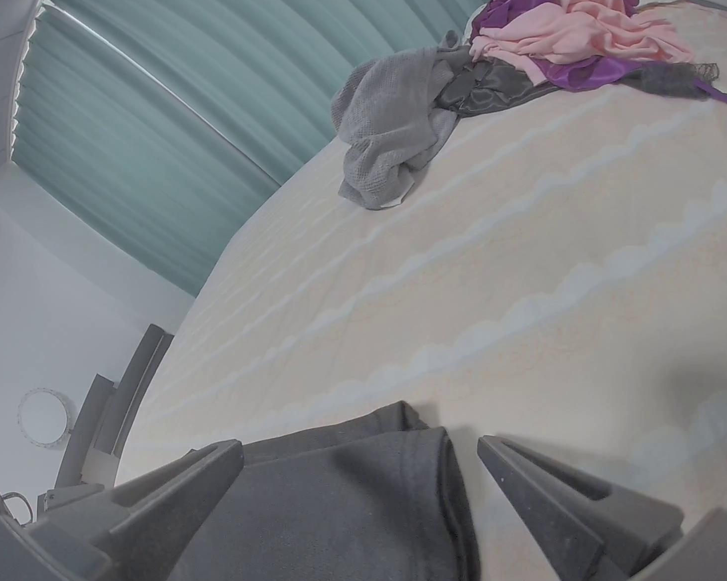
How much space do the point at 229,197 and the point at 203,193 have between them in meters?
0.204

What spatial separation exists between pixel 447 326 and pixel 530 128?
0.681ft

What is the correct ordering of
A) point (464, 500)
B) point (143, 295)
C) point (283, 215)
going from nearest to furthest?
point (464, 500) → point (283, 215) → point (143, 295)

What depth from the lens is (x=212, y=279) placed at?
3.095ft

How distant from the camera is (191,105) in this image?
3.784 ft

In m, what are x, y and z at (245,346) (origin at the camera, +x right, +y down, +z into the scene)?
(-0.152, 0.070, 0.309)

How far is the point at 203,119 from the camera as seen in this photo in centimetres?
122.1

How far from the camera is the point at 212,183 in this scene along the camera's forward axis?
1535 mm

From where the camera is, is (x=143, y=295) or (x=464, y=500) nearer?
(x=464, y=500)

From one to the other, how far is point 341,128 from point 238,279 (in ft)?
1.346

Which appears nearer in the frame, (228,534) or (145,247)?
(228,534)

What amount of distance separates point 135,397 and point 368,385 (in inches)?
98.32

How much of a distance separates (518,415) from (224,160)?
6.079ft

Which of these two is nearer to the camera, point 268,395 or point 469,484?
point 469,484

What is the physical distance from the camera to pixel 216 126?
49.85 inches

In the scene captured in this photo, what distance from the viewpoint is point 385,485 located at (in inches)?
3.58

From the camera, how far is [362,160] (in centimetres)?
24.3

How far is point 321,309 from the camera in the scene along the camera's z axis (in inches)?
9.22

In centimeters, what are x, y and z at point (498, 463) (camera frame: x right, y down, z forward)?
(4.6, 5.7, 7.0)

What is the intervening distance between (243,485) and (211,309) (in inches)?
22.76

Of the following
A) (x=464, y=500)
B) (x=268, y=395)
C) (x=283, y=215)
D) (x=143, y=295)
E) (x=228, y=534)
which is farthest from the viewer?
(x=143, y=295)

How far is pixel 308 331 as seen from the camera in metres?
0.226

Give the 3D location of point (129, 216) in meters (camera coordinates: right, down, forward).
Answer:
(-1.923, -0.670, 1.648)
